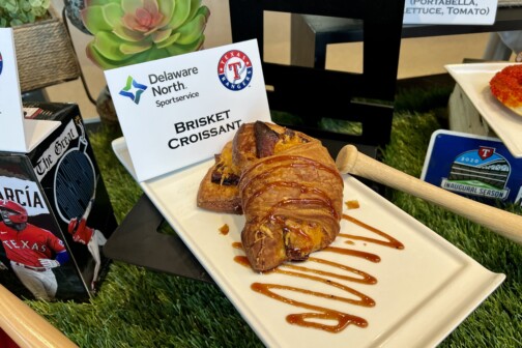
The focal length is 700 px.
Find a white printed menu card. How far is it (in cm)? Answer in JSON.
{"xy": [187, 106], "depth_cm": 65.0}
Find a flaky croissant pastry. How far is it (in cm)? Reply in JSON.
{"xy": [283, 194], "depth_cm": 54.9}
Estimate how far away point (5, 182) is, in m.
0.578
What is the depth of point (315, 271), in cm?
55.5
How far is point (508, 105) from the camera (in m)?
0.643
